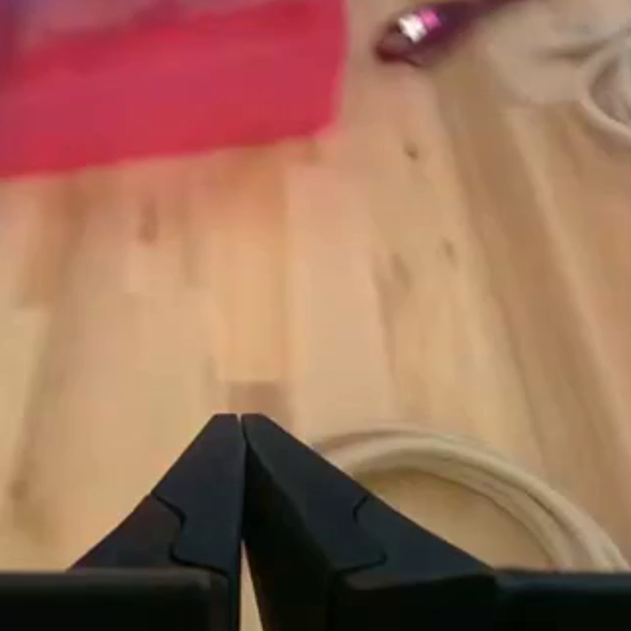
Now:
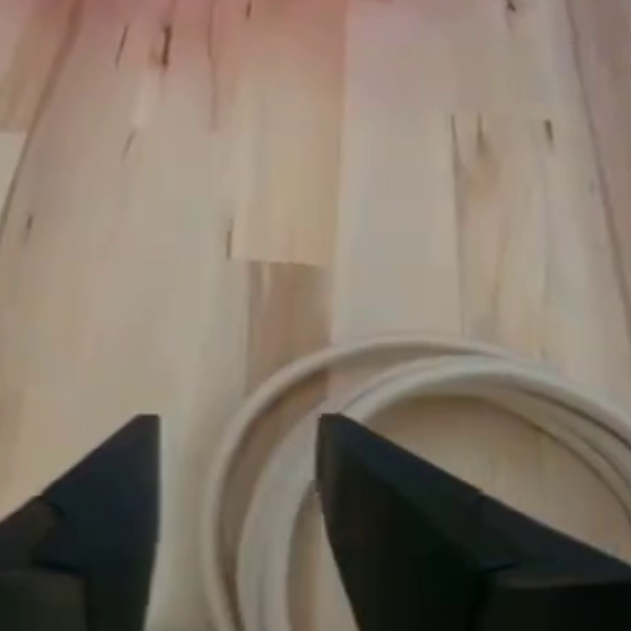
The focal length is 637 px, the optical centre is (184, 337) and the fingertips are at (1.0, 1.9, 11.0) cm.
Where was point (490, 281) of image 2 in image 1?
[415, 375]
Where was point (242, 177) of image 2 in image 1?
[215, 319]
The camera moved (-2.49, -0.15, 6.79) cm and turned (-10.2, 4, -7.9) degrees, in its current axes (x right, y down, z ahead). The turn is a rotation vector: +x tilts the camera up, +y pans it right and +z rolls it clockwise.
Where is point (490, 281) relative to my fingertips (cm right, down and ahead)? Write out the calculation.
Match in image 1: (415, 375)
Lens distortion: small
Without the rotation = (415, 375) rotated by (10.2, -4, 7.9) degrees = (367, 290)
Disparity in x = 367 - 490 = -123 px
Pixels from centre = 367 - 184 = 183 px
Depth = (focal length * move right - pixels from centre * move ahead) / disparity = (637 * (-2.49) - 183 * 6.79) / (-123) = (-1586.13 - 1242.57) / (-123) = -2828.7 / (-123) = 23.0 cm
Right of the camera = (x - centre x) * depth / focal length = (490 - 184) * 23.0 / 637 = 11.0 cm
Down from the camera = (y - centre y) * depth / focal length = (281 - 337) * 23.0 / 637 = -2.0 cm
Offset = (right, down, depth) - fingertips = (11.0, -2.0, 23.0) - (1.0, 1.9, 11.0) = (10.0, -3.9, 12.0) cm
Would closing now pinch that exact spot? no
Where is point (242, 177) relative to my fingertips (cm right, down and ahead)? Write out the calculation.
Match in image 1: (215, 319)
Lens distortion: small
Without the rotation = (215, 319) rotated by (10.2, -4, 7.9) degrees = (181, 206)
Disparity in x = 181 - 242 = -61 px
Pixels from centre = 181 - 184 = -3 px
Depth = (focal length * move right - pixels from centre * move ahead) / disparity = (637 * (-2.49) - (-3) * 6.79) / (-61) = (-1586.13 - (-20.37)) / (-61) = -1565.76 / (-61) = 25.7 cm
Right of the camera = (x - centre x) * depth / focal length = (242 - 184) * 25.7 / 637 = 2.3 cm
Down from the camera = (y - centre y) * depth / focal length = (177 - 337) * 25.7 / 637 = -6.5 cm
Offset = (right, down, depth) - fingertips = (2.3, -6.5, 25.7) - (1.0, 1.9, 11.0) = (1.3, -8.4, 14.7) cm
Would closing now pinch that exact spot? no
